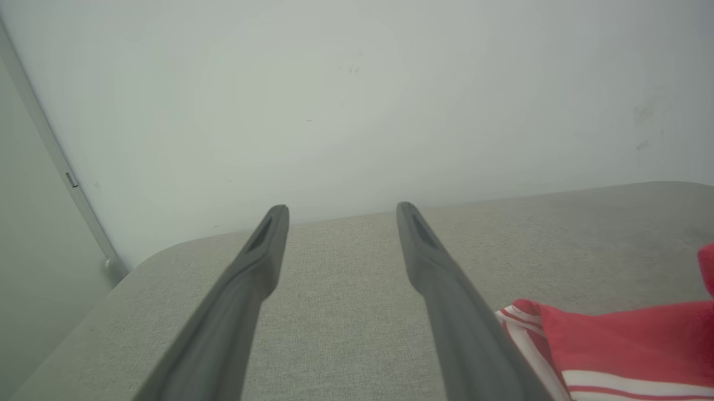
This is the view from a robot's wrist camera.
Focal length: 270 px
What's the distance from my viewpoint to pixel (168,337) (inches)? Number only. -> 11.1
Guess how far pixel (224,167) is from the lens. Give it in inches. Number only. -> 24.7
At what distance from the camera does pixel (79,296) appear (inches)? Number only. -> 22.9
